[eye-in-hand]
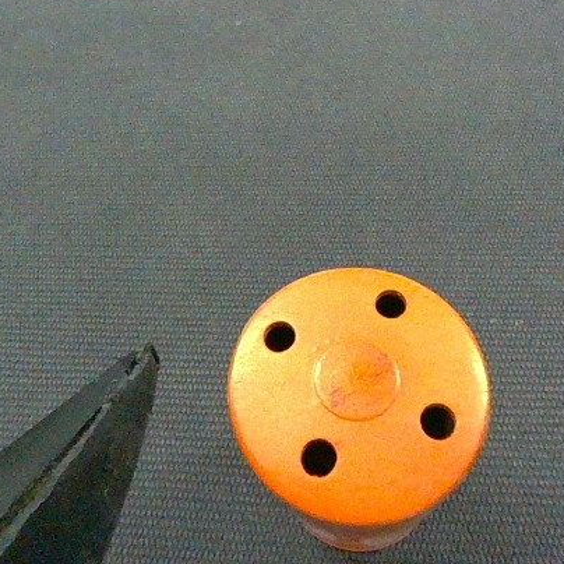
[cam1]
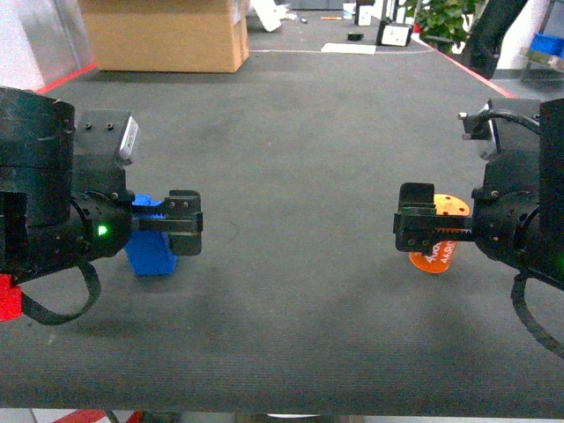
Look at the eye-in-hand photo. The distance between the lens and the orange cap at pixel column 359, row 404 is 9.2 centimetres.
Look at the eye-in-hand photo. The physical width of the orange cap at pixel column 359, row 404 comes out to 4.4 centimetres.
